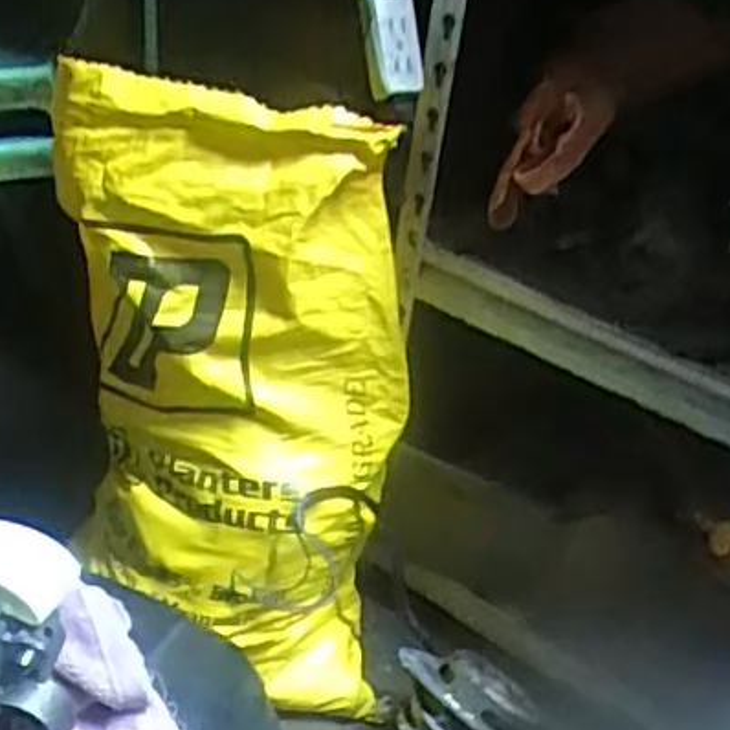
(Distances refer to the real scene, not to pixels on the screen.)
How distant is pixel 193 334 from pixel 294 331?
89 millimetres

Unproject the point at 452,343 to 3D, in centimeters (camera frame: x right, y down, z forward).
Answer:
(7.9, -1.7, 101.8)

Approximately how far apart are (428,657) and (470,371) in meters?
0.276

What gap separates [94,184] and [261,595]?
40.1cm

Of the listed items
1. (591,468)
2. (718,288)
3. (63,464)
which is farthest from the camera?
(63,464)

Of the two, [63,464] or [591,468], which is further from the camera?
[63,464]

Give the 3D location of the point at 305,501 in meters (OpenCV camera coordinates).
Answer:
(-0.055, 0.125, 0.960)

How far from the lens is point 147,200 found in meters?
0.915

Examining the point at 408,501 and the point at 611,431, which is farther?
the point at 408,501

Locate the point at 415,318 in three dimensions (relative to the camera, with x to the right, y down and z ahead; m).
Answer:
(0.046, -0.043, 1.046)

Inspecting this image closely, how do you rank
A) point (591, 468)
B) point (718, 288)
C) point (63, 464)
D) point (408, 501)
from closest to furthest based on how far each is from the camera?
point (718, 288), point (591, 468), point (408, 501), point (63, 464)

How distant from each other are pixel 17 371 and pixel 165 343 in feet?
2.456

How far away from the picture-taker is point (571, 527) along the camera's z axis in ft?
3.362

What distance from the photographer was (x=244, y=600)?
96.8cm

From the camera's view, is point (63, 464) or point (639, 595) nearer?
point (639, 595)

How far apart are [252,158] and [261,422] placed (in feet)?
0.745

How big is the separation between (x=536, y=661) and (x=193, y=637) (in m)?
0.463

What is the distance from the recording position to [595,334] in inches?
36.72

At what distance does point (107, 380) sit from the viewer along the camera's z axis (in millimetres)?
992

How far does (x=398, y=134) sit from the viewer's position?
2.976 feet

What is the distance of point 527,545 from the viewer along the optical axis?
41.37 inches

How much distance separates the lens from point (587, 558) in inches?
40.55

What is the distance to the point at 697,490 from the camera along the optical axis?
3.152ft
